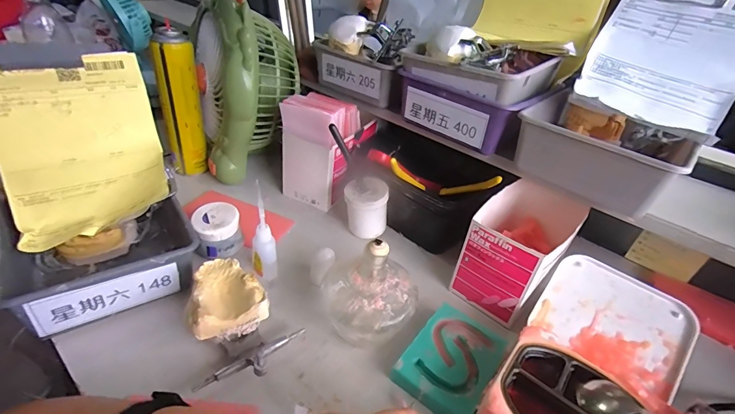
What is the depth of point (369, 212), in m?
0.45
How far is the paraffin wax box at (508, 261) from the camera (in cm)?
44.4
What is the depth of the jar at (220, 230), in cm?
42.6
